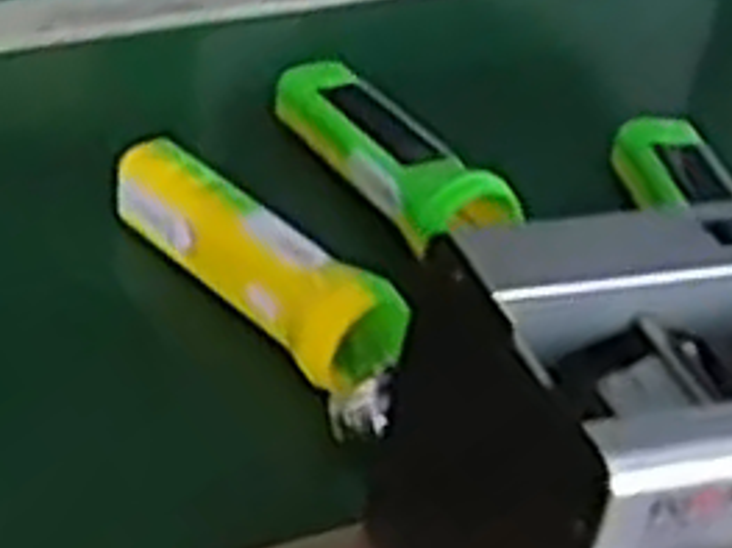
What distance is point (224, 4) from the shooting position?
1028mm

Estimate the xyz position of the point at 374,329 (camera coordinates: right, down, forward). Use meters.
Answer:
(0.003, 0.023, 0.691)

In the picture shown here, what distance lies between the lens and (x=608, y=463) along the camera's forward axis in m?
0.471

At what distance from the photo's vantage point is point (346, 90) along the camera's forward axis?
861mm

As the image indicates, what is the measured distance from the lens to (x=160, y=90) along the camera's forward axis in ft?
3.360

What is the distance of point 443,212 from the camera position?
783mm

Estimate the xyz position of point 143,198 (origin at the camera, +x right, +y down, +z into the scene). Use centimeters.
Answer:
(-10.2, -3.5, 75.4)

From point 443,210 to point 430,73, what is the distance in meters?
0.350

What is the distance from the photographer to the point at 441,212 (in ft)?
2.571

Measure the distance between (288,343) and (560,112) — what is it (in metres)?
0.395

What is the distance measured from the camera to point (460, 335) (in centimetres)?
55.6

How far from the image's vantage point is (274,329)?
0.715 meters

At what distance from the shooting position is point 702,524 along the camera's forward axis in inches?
19.32

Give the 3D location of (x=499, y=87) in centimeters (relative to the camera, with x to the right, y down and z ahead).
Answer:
(8.4, -11.9, 108.3)
